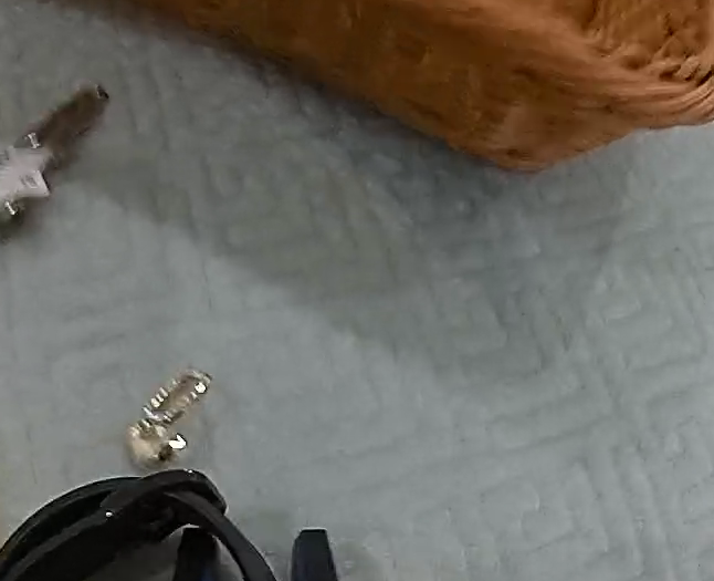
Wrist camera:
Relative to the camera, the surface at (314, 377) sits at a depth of one hundred forty-nine millimetres.
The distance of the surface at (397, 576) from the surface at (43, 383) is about eighty-seven millimetres.
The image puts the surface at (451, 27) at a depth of one hundred thirty-two millimetres.
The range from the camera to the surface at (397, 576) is one hundred thirty-one millimetres.
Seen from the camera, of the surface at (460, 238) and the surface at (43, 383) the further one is the surface at (460, 238).
